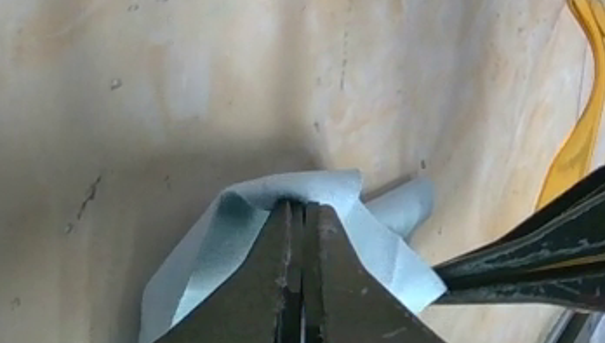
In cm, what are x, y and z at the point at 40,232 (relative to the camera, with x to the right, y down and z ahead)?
(-4.3, 1.0, 12.5)

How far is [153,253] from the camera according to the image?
150mm

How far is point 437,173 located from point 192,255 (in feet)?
0.45

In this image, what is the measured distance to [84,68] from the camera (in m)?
0.12

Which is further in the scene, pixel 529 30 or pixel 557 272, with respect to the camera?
pixel 529 30

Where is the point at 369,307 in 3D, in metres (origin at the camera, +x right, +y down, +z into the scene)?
(0.008, 0.016, 0.093)

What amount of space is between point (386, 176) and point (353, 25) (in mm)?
56

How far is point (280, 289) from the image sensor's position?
10.0cm

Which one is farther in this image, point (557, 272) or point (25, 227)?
point (557, 272)

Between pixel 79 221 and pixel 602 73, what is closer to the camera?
pixel 79 221

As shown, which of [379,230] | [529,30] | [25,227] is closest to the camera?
[25,227]

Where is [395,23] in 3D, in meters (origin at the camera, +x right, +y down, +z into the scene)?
(0.027, -0.043, 0.214)

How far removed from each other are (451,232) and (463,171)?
0.02 m

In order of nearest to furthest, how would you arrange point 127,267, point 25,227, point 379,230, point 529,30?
point 25,227
point 127,267
point 379,230
point 529,30

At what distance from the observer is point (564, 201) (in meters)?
0.25

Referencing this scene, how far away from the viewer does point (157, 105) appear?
0.14 meters

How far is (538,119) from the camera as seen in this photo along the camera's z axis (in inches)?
14.23

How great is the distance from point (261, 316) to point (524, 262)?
5.88 inches

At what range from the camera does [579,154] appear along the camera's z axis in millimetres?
327

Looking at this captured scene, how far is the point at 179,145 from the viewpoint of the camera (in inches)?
5.87

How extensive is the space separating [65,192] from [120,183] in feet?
0.04

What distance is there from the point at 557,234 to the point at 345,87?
0.245 feet

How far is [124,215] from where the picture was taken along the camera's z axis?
14.1 centimetres
